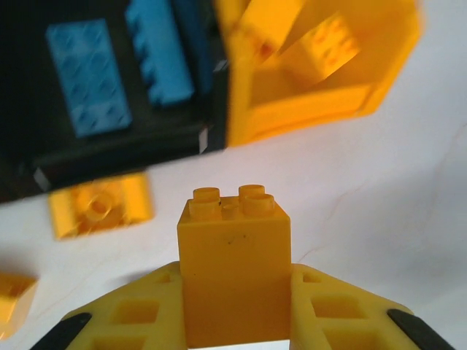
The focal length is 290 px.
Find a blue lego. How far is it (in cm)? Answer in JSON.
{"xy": [80, 45], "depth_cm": 16.9}
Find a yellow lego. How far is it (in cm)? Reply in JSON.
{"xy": [88, 208], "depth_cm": 17.4}
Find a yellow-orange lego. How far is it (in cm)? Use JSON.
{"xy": [234, 238], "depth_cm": 7.6}
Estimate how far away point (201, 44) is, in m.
0.147
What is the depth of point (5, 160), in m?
0.132
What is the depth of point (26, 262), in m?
0.183
